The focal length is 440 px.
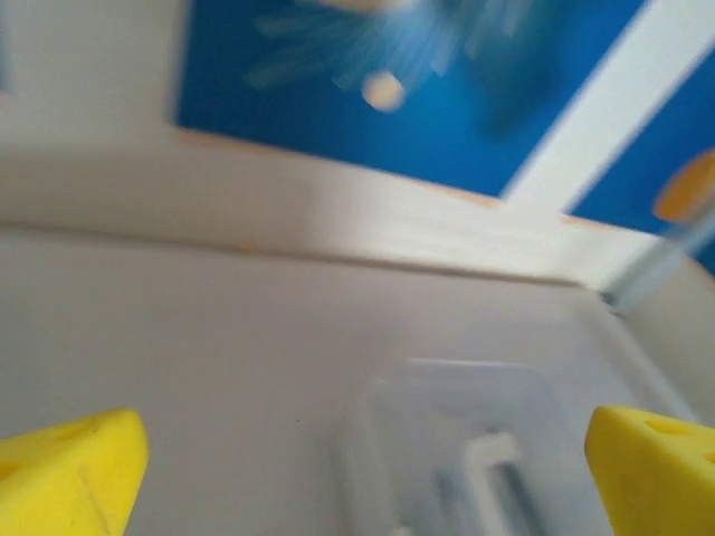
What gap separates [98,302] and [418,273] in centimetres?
38.8

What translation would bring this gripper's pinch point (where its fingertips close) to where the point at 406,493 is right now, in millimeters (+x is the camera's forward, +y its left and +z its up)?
(283, -40, -160)

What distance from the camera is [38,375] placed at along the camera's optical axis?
1.074 ft

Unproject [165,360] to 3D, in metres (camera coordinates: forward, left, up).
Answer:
(0.376, 0.165, -0.080)

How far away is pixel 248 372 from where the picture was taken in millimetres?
399

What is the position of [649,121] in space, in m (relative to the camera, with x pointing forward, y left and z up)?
(0.557, -0.374, 0.188)

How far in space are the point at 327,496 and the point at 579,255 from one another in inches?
23.36

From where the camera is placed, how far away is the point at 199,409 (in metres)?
0.357

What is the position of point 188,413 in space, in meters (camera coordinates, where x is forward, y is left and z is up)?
(0.351, 0.136, -0.118)

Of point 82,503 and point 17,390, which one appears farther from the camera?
point 17,390

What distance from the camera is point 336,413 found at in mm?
405

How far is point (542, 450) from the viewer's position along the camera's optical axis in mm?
470

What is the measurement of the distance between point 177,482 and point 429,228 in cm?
41.3

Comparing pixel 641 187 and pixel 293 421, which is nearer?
pixel 293 421

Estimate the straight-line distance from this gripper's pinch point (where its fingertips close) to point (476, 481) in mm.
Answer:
219

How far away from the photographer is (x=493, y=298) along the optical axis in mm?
641

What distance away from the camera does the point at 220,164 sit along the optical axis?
0.442 metres

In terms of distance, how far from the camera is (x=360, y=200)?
1.718 ft

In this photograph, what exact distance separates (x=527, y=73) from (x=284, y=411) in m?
0.419

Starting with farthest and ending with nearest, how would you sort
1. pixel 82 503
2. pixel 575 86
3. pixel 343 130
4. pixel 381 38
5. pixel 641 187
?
pixel 641 187 > pixel 575 86 > pixel 343 130 > pixel 381 38 > pixel 82 503

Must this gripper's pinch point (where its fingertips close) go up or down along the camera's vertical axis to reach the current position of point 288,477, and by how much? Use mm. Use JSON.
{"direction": "down", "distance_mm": 132}

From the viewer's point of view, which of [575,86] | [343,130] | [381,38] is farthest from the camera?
[575,86]

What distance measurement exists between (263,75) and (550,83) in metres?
0.310

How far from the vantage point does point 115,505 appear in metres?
0.084

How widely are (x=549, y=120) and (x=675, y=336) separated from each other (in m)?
0.501

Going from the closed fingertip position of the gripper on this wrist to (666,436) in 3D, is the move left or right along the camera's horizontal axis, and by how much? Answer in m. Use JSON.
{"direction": "right", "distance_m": 0.052}
